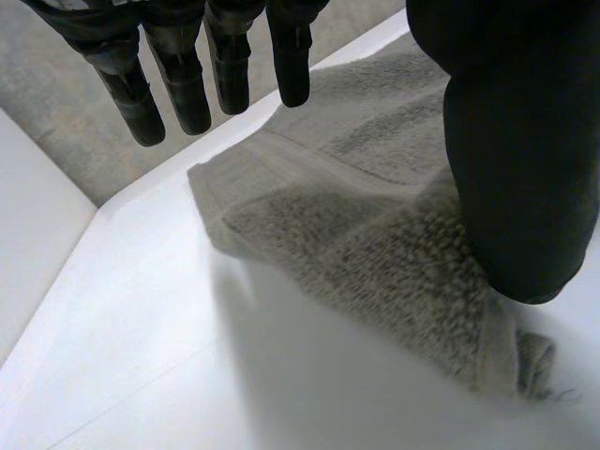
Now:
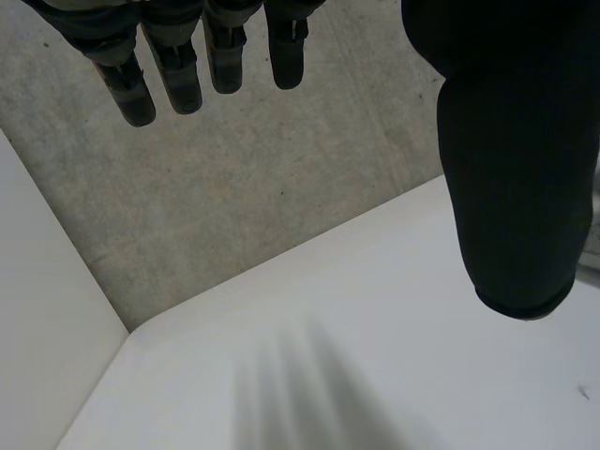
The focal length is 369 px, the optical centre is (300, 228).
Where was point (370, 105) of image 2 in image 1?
out of view
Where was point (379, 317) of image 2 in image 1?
[338, 124]
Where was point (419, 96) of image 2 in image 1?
out of view
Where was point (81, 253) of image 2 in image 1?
[24, 129]
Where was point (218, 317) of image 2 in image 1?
[183, 170]
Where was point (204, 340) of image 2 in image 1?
[172, 189]
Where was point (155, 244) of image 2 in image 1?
[104, 112]
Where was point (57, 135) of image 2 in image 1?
out of view
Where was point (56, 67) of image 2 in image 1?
out of view
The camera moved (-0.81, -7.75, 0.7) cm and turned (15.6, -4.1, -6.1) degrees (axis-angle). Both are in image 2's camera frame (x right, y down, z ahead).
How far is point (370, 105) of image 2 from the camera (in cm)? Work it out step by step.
Match in image 1: out of view, so can't triangulate
Estimated depth ≈ 66.5 cm
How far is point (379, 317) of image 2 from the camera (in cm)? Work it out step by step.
Match in image 1: (338, 124)
Lens distortion: small
Without the rotation = (338, 124) rotated by (-15.6, 4.1, 6.1) degrees = (368, 232)
Disparity in y = 232 − 317 = -85 px
Pixels from centre = 232 − 228 = 4 px
Depth = (focal length × move down − pixels from centre × move ahead) / disparity = (369 × (-7.75) − 4 × 0.7) / (-85) = (-2859.75 − 2.8) / (-85) = -2862.55 / (-85) = 33.7 cm
